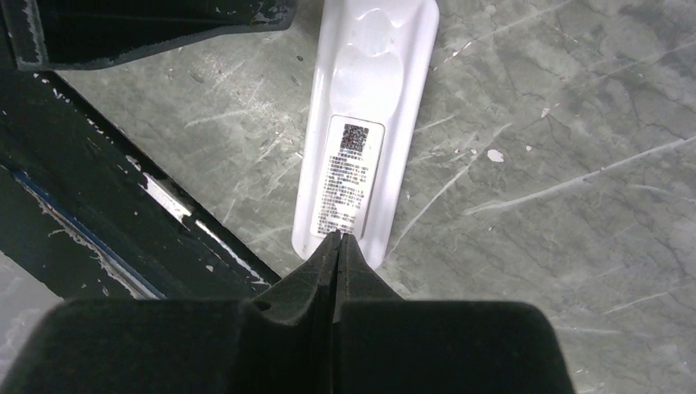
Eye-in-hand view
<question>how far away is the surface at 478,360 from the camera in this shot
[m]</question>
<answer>Roughly 0.03 m from the viewpoint.</answer>
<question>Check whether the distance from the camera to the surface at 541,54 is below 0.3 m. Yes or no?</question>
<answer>Yes.</answer>
